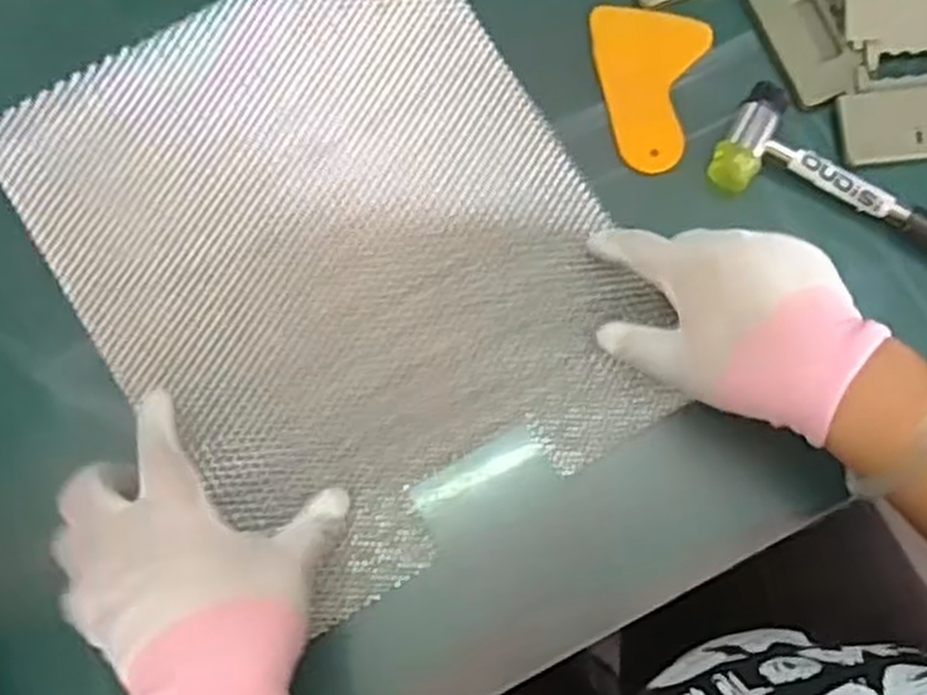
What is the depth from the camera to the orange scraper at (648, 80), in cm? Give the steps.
Edge pixels: (651, 10), (651, 176)
Actual size parallel to the image plane ≈ 9.7 cm
Size in the image = 176 − 10 = 166 px
Focal length ≈ 920 px
Distance = focal length × actual size ÷ size in the image = 920 × 9.7 ÷ 166 = 53.8 cm
